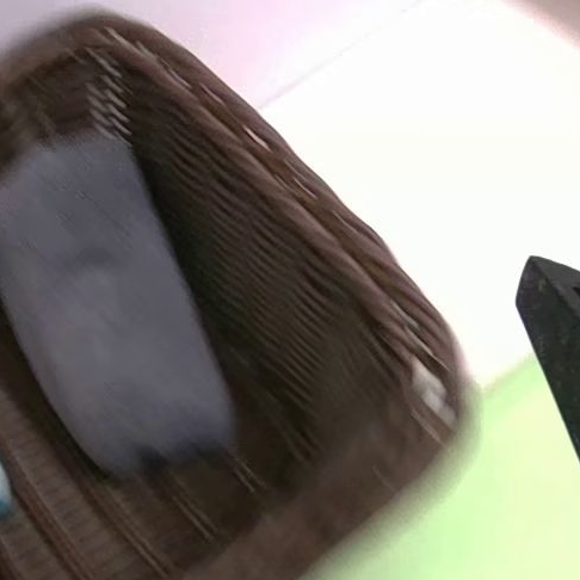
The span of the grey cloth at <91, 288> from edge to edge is 6.0cm.
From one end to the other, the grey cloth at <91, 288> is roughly 11.5cm.
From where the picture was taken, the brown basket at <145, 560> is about 27.5cm away.
